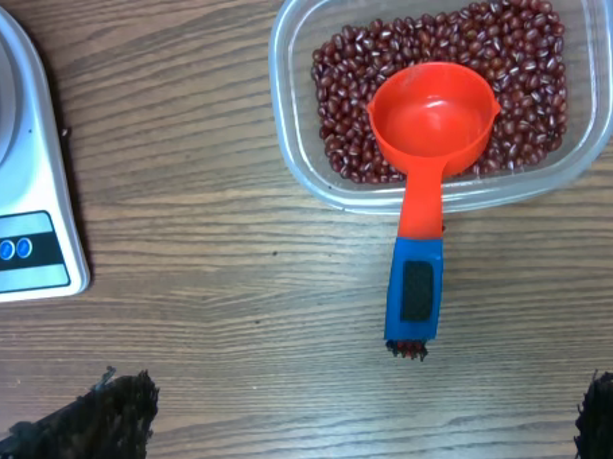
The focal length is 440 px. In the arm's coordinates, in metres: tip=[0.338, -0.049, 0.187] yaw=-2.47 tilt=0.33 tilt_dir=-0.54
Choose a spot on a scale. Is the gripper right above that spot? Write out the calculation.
Scale: at (15, 257)
Going straight down, the gripper lands at: (400, 294)
Offset right in the picture ≈ -0.280 m
Offset up in the picture ≈ -0.004 m
Picture right, in the arm's axes = (cos(yaw), sin(yaw)) = (cos(-2.47), sin(-2.47)) = (-0.783, -0.622)
Picture up, in the arm's axes = (-sin(yaw), cos(yaw)) = (0.622, -0.783)
Move = offset right × picture right + offset up × picture up = -0.280 × (-0.783, -0.622) + (-0.004) × (0.622, -0.783) = (0.217, 0.177) m
Goal = tip + move = (0.338, -0.049) + (0.217, 0.177) = (0.555, 0.128) m
Length of the move = √(0.217² + 0.177²) = 0.280 m
Lined up (within 0.02 m)? 0.280 ≥ 0.02, so no
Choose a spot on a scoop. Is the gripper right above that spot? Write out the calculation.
Scoop: at (434, 105)
Going straight down, the gripper lands at: (400, 294)
Offset right in the picture ≈ 0.014 m
Offset up in the picture ≈ 0.092 m
Picture right, in the arm's axes = (cos(yaw), sin(yaw)) = (cos(-2.47), sin(-2.47)) = (-0.783, -0.622)
Picture up, in the arm's axes = (-sin(yaw), cos(yaw)) = (0.622, -0.783)
Move = offset right × picture right + offset up × picture up = 0.014 × (-0.783, -0.622) + 0.092 × (0.622, -0.783) = (0.046, -0.081) m
Goal = tip + move = (0.338, -0.049) + (0.046, -0.081) = (0.384, -0.130) m
Length of the move = √(0.046² + (-0.081)²) = 0.093 m
Lined up (within 0.02 m)? 0.093 ≥ 0.02, so no
